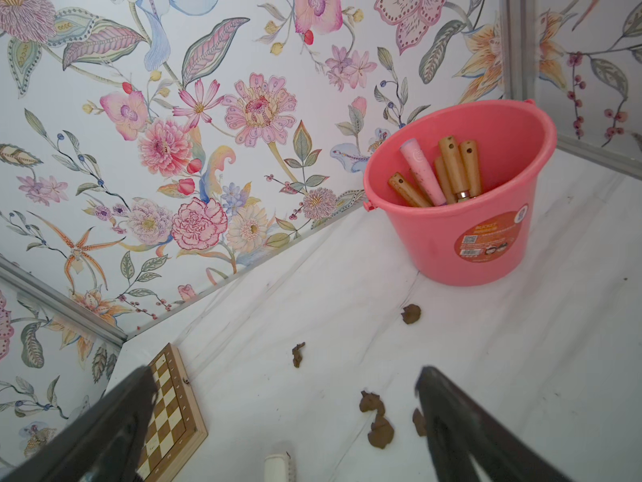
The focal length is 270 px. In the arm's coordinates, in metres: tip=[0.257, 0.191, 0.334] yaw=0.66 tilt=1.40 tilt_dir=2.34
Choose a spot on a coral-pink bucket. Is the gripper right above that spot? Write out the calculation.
Coral-pink bucket: pixel (464, 242)
Where the gripper would land: below the picture
Error right in the picture ≈ 0.125 m
Error up in the picture ≈ 0.217 m
Picture right, in the arm's axes = (cos(yaw), sin(yaw)) = (cos(0.66), sin(0.66)) = (0.790, 0.613)
Picture up, in the arm's axes = (-sin(yaw), cos(yaw)) = (-0.613, 0.790)
Move = error right × picture right + error up × picture up = 0.125 × (0.790, 0.613) + 0.217 × (-0.613, 0.790) = (-0.034, 0.248) m
New position = tip + move = (0.257, 0.191) + (-0.034, 0.248) = (0.223, 0.439) m
Distance to move = √((-0.034)² + 0.248²) = 0.250 m
Lined up (within 0.02 m)? 0.250 ≥ 0.02, so no
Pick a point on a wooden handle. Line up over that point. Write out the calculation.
Wooden handle: pixel (469, 153)
Where the gripper would land: below the picture
Error right in the picture ≈ 0.199 m
Error up in the picture ≈ 0.347 m
Picture right, in the arm's axes = (cos(yaw), sin(yaw)) = (cos(0.66), sin(0.66)) = (0.790, 0.613)
Picture up, in the arm's axes = (-sin(yaw), cos(yaw)) = (-0.613, 0.790)
Move = error right × picture right + error up × picture up = 0.199 × (0.790, 0.613) + 0.347 × (-0.613, 0.790) = (-0.056, 0.396) m
New position = tip + move = (0.257, 0.191) + (-0.056, 0.396) = (0.201, 0.587) m
Distance to move = √((-0.056)² + 0.396²) = 0.400 m
Already lined up (within 0.02 m)? 0.400 ≥ 0.02, so no
